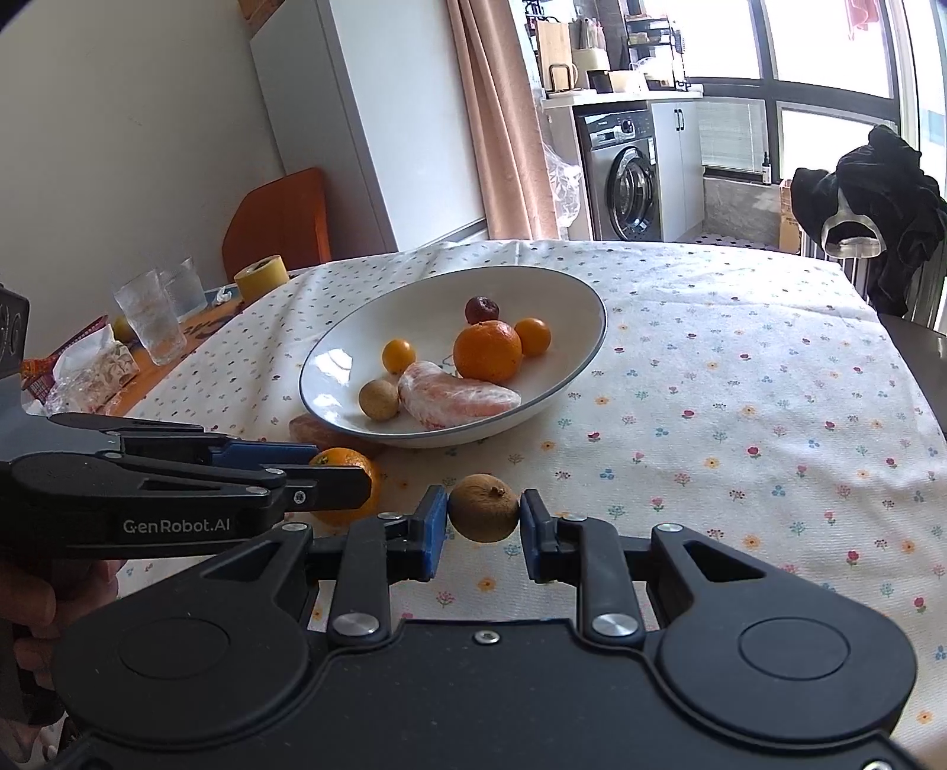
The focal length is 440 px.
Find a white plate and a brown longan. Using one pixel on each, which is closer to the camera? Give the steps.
White plate: pixel (332, 361), depth ≈ 30.6 cm
Brown longan: pixel (483, 507), depth ≈ 12.7 cm
Compare the depths: 12.7 < 30.6
Answer: brown longan
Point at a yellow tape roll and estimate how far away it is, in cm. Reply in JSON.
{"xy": [260, 275], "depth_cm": 55.6}
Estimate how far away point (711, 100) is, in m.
1.959
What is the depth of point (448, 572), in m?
0.184
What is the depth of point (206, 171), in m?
1.056
